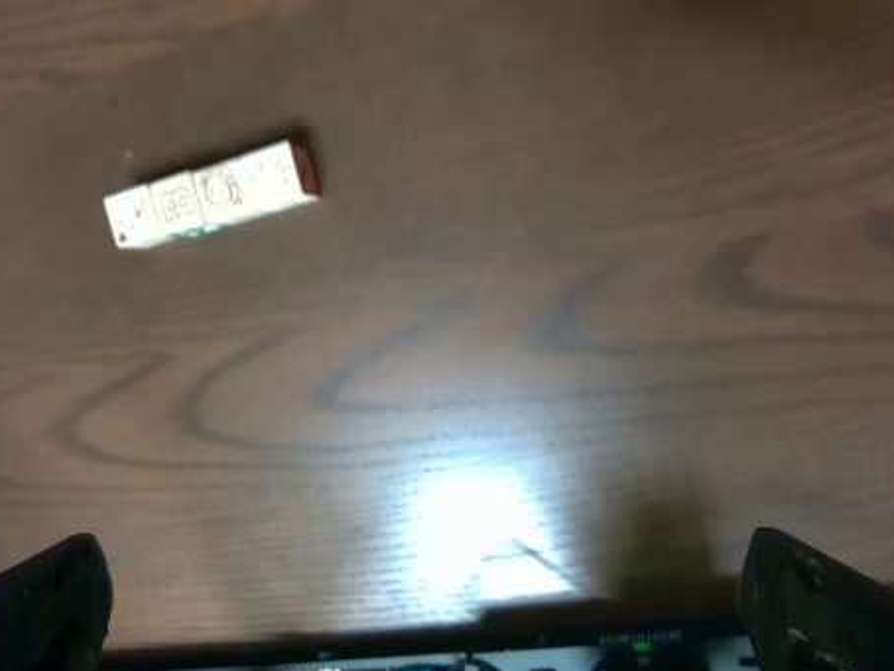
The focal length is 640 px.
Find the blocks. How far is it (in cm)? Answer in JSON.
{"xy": [215, 195], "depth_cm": 35.3}
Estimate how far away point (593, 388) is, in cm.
35.5
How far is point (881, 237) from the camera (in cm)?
31.3
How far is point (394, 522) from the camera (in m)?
0.39
